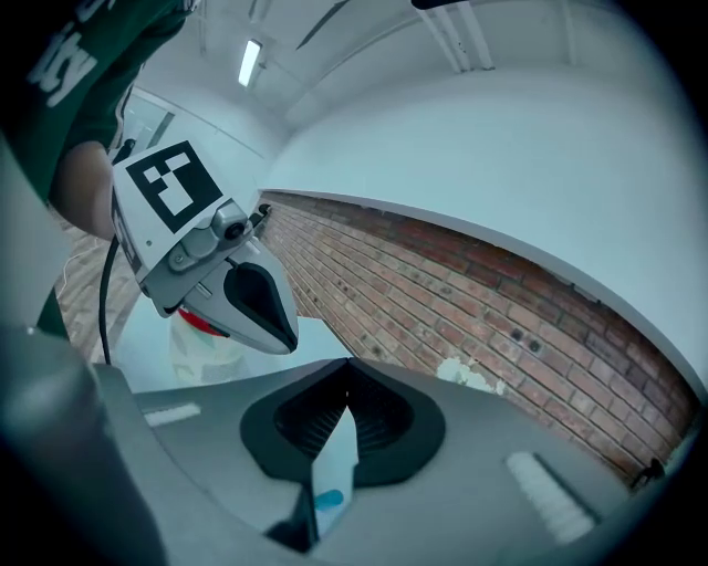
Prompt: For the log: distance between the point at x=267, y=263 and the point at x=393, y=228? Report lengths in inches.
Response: 30.3 inches

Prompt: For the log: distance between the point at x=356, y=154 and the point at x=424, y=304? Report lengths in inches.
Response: 42.4 inches

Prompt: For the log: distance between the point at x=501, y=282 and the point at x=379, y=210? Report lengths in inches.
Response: 27.6 inches

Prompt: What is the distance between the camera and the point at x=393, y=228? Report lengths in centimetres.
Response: 82.4 centimetres

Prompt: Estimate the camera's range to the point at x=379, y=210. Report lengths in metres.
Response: 0.918 metres

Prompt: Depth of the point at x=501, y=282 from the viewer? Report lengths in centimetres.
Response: 46.6 centimetres

